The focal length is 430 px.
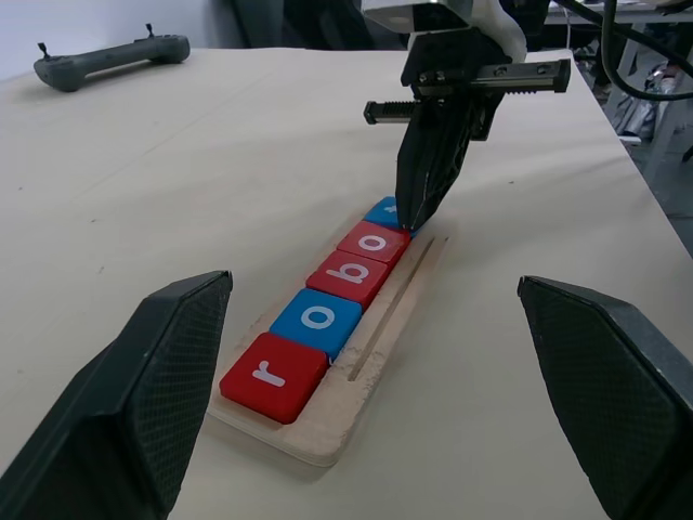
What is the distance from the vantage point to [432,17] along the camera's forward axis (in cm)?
20.6

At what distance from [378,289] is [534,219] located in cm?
12.6

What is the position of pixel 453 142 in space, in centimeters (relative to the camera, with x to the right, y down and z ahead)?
(5.7, -6.5, 22.7)

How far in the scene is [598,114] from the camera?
0.435 m

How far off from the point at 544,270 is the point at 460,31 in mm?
129

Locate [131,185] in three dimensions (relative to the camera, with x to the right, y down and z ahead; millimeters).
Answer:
(-168, -61, 332)

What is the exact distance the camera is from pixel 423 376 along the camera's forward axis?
0.570ft

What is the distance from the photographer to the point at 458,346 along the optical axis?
18.5 cm

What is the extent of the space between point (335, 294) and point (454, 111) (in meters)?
0.117

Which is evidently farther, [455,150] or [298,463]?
[455,150]

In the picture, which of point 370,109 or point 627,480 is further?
point 370,109

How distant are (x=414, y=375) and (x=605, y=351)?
0.111 m

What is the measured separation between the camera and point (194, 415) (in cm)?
7.7

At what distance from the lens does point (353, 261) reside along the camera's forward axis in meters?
0.220

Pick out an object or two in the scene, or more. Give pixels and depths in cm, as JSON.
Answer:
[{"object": "wooden tray", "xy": [358, 402], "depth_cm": 15.6}]

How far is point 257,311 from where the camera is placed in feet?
0.691

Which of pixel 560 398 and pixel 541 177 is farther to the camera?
pixel 541 177

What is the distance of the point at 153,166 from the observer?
363 millimetres
